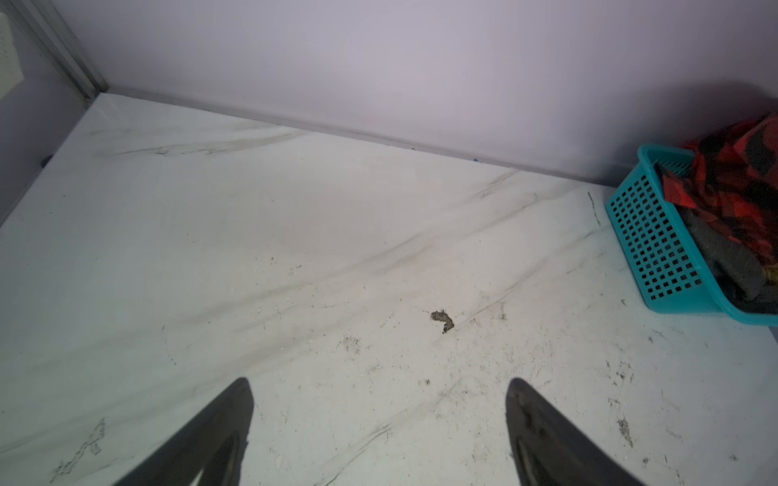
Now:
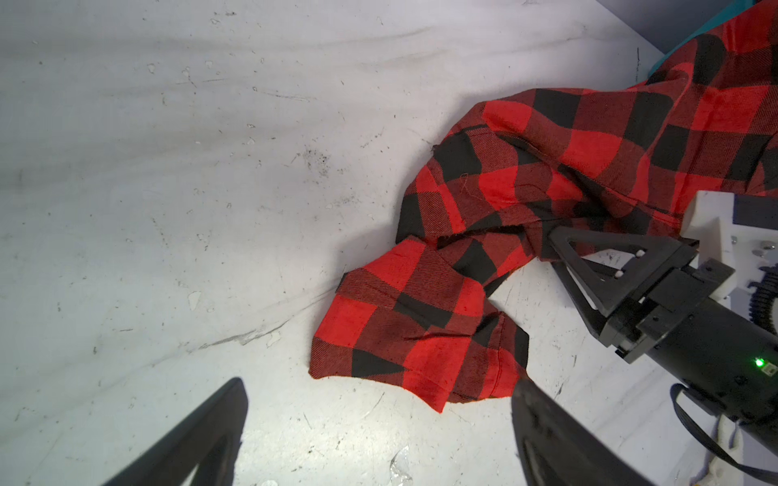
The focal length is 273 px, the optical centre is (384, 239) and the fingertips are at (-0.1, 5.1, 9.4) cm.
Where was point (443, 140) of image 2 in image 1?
[437, 309]
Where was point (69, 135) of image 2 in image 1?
[218, 360]
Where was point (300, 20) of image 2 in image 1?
[336, 257]
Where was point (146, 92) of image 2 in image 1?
[256, 324]
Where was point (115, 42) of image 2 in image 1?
[242, 300]
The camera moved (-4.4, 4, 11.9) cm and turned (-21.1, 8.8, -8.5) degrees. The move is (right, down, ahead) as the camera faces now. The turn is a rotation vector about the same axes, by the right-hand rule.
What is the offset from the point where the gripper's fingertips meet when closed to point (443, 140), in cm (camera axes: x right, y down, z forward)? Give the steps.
Match in image 1: (437, 309)
Lens distortion: small, but non-square pixels can throw off triangulation
Depth ≈ 24.8 cm
Right of the camera ≈ 5.3 cm
Down from the camera ≈ -8.5 cm
From the fingertips = (right, down, depth) - fingertips = (5.3, -8.5, 24.8) - (-0.1, 5.1, 9.4) = (5.4, -13.6, 15.4) cm
Between the fingers? no
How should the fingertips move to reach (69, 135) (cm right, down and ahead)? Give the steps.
Match in image 1: (218, 360)
Lens distortion: small, but non-square pixels can throw off triangulation
Depth ≈ 15.9 cm
Right of the camera ≈ -18.4 cm
Down from the camera ≈ -5.7 cm
From the fingertips = (right, down, depth) - fingertips = (-18.4, -5.7, 15.9) - (-0.1, 5.1, 9.4) = (-18.3, -10.8, 6.5) cm
Between the fingers? no
